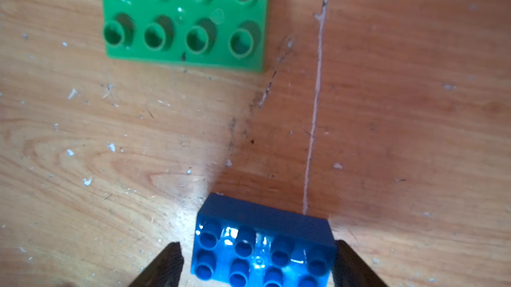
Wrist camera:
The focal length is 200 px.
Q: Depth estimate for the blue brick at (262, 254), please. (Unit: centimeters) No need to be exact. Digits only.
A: 9
